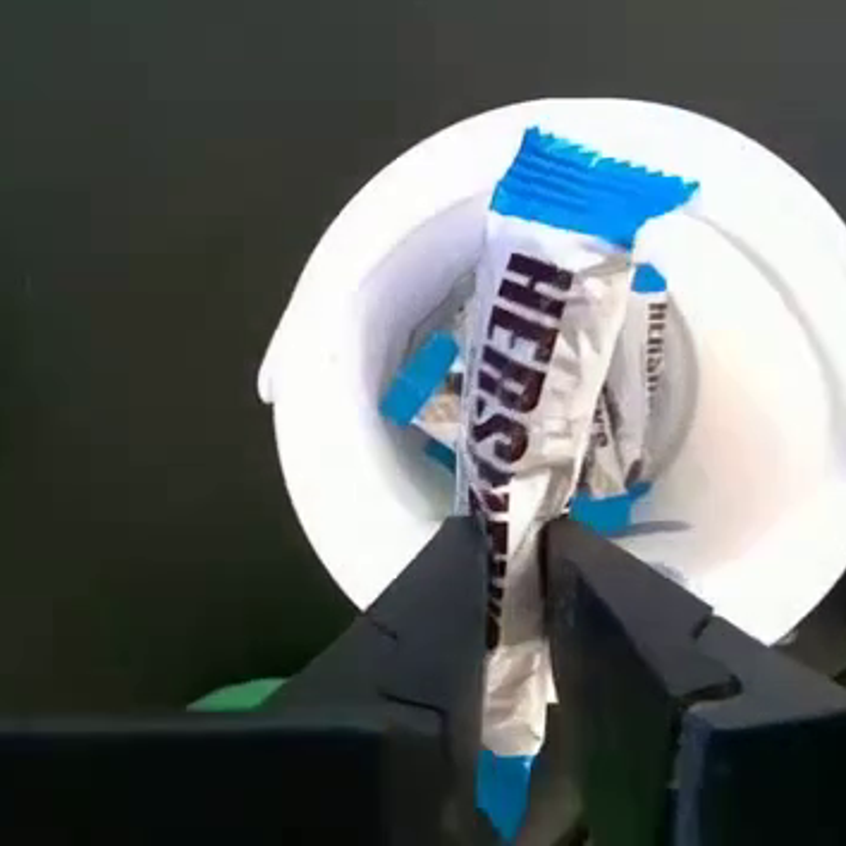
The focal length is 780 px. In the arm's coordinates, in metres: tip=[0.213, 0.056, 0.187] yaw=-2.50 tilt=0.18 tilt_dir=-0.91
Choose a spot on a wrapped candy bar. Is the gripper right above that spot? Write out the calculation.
Wrapped candy bar: pixel (531, 440)
Spot straight below the gripper: (480, 372)
Offset right in the picture: about 0.000 m
Offset up in the picture: about 0.018 m (measured parallel to the ground, though from here the point appears below the landing spot)
Picture right, in the arm's axes = (cos(yaw), sin(yaw)) = (cos(-2.50), sin(-2.50)) = (-0.801, -0.598)
Picture up, in the arm's axes = (-sin(yaw), cos(yaw)) = (0.598, -0.801)
Move = offset right * picture right + offset up * picture up = 0.000 * (-0.801, -0.598) + 0.018 * (0.598, -0.801) = (0.011, -0.014) m
New position = tip + move = (0.213, 0.056) + (0.011, -0.014) = (0.224, 0.042) m
Distance to move = sqrt(0.011^2 + (-0.014)^2) = 0.018 m
Lined up (within 0.02 m)? 0.018 < 0.02, so yes
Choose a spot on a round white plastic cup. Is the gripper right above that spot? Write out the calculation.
Round white plastic cup: pixel (328, 440)
Spot straight below the gripper: (480, 372)
Offset right in the picture: about -0.043 m
Offset up in the picture: about -0.005 m
Picture right, in the arm's axes = (cos(yaw), sin(yaw)) = (cos(-2.50), sin(-2.50)) = (-0.801, -0.598)
Picture up, in the arm's axes = (-sin(yaw), cos(yaw)) = (0.598, -0.801)
Move = offset right * picture right + offset up * picture up = -0.043 * (-0.801, -0.598) + (-0.005) * (0.598, -0.801) = (0.031, 0.030) m
New position = tip + move = (0.213, 0.056) + (0.031, 0.030) = (0.244, 0.086) m
Distance to move = sqrt(0.031^2 + 0.030^2) = 0.043 m
Lined up (within 0.02 m)? 0.043 >= 0.02, so no
